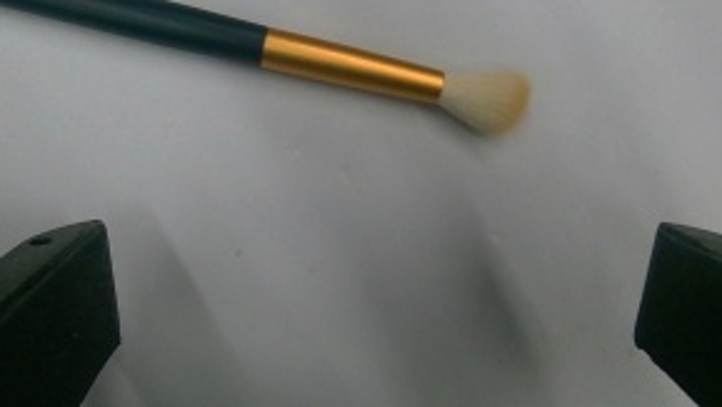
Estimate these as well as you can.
Q: What's the distance from my viewpoint to the dark-handled brush at pixel (x=178, y=28) in centimeters?
A: ~10.4 cm
Q: What's the distance from my viewpoint to point (x=448, y=178) in centimeters?
A: ~12.0 cm
Q: What's the distance from my viewpoint to point (x=498, y=370) in centimeters?
A: ~12.2 cm
Q: What's the distance from my viewpoint to point (x=181, y=290) in centimeters?
A: ~10.7 cm
Q: What's the distance from my viewpoint to point (x=358, y=158) in centimeters?
A: ~11.5 cm
Q: What's the distance from my viewpoint to point (x=475, y=83) in centimeters?
A: ~11.8 cm
Q: Estimate, in the real 3D scene, the distance from the dark-handled brush at pixel (x=178, y=28) to point (x=615, y=278). In centimeters, please.
A: ~11.0 cm
Q: Tell me how far into the scene point (x=410, y=48) sits, measured from the camera. In centimeters, please.
A: ~11.8 cm
